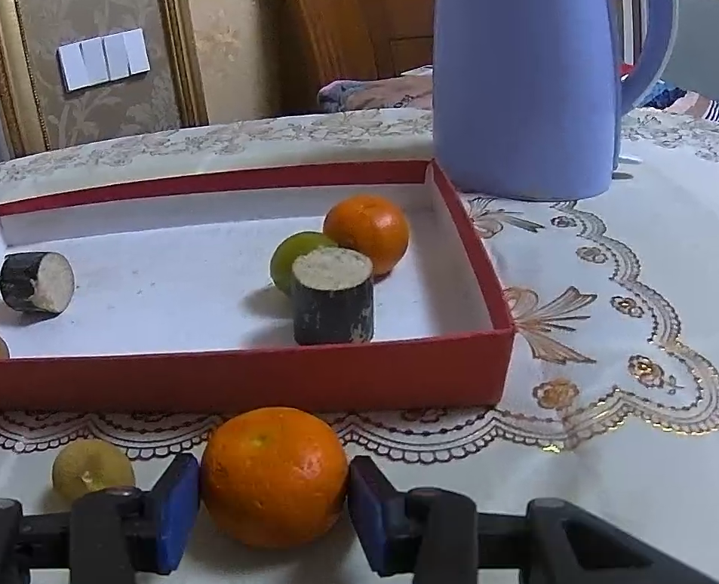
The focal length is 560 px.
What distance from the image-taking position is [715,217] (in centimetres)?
36.4

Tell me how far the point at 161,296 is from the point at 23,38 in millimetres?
847

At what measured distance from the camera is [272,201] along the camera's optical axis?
14.17 inches

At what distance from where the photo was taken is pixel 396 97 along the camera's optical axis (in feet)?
3.62

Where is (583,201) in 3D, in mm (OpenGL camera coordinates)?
(167, 68, -390)

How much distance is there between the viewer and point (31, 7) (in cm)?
79.5

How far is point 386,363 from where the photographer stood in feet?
0.63

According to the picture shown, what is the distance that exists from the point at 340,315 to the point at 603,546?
6.21 inches

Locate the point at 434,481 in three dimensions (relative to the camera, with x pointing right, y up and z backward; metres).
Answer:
(0.026, -0.062, -0.177)

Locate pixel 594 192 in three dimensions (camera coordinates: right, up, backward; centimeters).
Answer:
(18.0, 7.6, -40.0)

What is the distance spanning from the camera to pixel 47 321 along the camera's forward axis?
273 millimetres

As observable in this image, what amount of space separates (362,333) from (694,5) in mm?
3668

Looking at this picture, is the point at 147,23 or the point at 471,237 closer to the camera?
the point at 471,237

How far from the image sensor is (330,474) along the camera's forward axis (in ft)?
0.43

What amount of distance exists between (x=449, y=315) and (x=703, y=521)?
146 mm

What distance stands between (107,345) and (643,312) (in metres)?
0.27

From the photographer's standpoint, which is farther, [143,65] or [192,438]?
[143,65]

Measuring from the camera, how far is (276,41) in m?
1.24

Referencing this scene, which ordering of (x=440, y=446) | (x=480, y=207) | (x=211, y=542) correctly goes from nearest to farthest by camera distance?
(x=211, y=542)
(x=440, y=446)
(x=480, y=207)

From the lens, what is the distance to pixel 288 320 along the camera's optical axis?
261 mm

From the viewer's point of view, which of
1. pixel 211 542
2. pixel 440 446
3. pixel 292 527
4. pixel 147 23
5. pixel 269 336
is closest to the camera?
pixel 292 527

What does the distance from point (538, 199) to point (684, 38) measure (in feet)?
11.29
